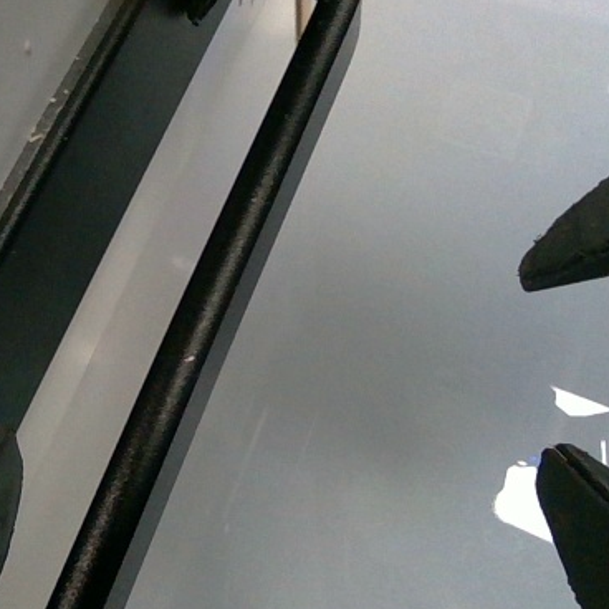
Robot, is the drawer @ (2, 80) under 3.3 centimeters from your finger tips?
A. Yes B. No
B

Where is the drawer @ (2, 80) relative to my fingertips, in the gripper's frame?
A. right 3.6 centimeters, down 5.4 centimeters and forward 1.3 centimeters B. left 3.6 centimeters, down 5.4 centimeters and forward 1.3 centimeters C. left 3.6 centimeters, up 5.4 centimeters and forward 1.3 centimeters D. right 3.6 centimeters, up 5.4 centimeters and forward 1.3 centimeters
C

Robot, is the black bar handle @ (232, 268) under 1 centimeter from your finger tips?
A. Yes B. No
B

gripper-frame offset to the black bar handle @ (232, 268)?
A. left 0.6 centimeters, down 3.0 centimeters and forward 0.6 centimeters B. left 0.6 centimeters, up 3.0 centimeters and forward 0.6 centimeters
B

